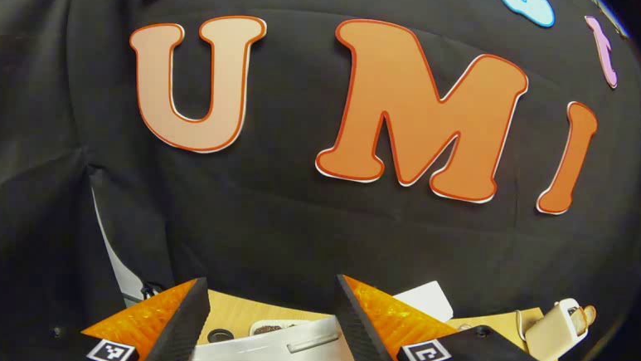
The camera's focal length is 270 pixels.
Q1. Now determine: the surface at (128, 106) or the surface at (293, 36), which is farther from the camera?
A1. The surface at (128, 106).

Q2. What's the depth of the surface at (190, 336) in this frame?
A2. 0.096 metres.

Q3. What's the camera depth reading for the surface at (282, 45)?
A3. 0.350 metres.

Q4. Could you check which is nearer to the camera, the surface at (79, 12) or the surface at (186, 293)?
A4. The surface at (186, 293).

